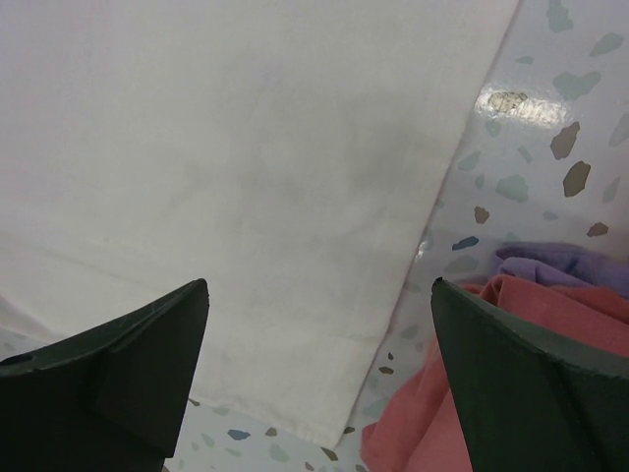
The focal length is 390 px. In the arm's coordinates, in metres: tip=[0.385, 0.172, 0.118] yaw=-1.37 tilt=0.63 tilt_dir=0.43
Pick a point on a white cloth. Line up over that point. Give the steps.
White cloth: at (254, 147)
Going straight down, the gripper lands at: (347, 227)
Gap right in the image ≈ -0.059 m
Gap up in the image ≈ 0.051 m
Image right, in the arm's axes = (cos(yaw), sin(yaw)) = (cos(-1.37), sin(-1.37)) = (0.199, -0.980)
Image up, in the arm's axes = (-sin(yaw), cos(yaw)) = (0.980, 0.199)
Move = gap right · image right + gap up · image up = -0.059 · (0.199, -0.980) + 0.051 · (0.980, 0.199) = (0.038, 0.068) m
Target = tip + move = (0.385, 0.172) + (0.038, 0.068) = (0.423, 0.240) m
Length of the move = √(0.038² + 0.068²) = 0.078 m
Lined up before the move (within 0.02 m)? 0.078 ≥ 0.02, so no
